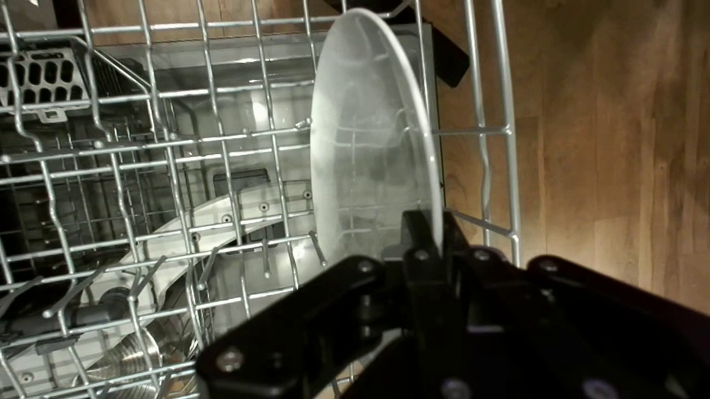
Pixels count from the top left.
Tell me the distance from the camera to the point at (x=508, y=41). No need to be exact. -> 98 cm
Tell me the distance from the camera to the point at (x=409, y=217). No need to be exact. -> 16 cm
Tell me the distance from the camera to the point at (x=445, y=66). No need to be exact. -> 89 cm
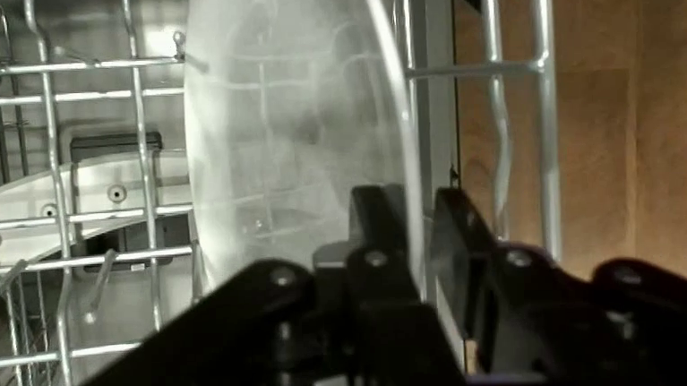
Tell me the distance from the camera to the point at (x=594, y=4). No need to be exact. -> 97 cm
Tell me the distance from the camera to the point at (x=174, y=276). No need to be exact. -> 34 cm
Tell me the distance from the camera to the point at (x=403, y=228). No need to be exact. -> 16 cm
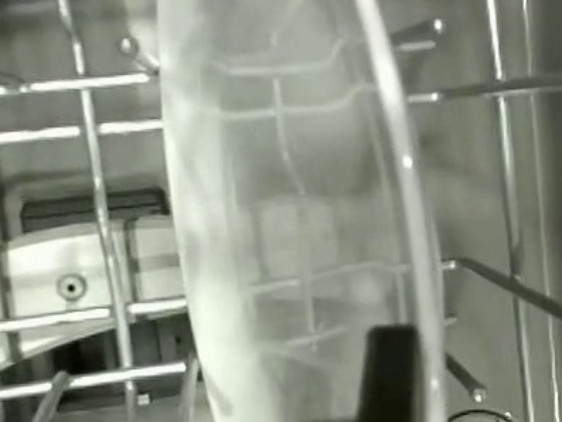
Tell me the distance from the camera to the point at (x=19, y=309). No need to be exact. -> 36 cm
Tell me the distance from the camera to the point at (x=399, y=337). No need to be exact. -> 15 cm
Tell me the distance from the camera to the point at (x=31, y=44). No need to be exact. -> 73 cm
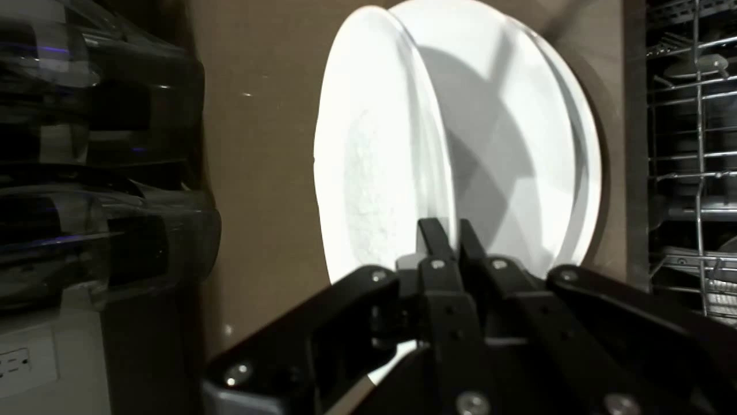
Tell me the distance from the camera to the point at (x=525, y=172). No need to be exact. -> 22 cm
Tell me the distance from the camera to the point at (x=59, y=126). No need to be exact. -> 48 cm
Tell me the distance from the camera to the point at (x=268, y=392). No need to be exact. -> 8 cm
